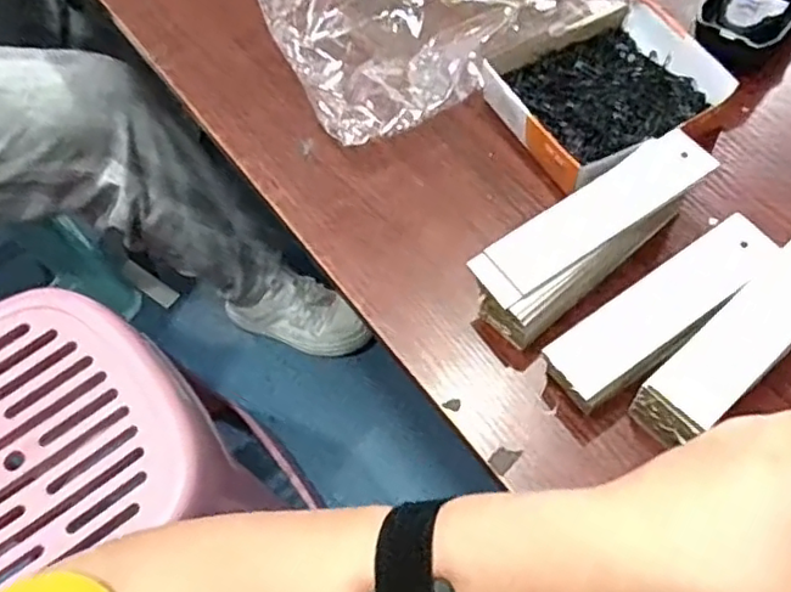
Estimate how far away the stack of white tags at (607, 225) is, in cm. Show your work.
Opposite edges: (482, 319), (691, 138)
Actual size ~ 14.2 cm
Size in pixels = sqrt((691 - 482)**2 + (319 - 138)**2) = 276 px
Focal length ~ 720 px
Distance = focal length * actual size / size in pixels = 720 * 14.2 / 276 = 37.0 cm
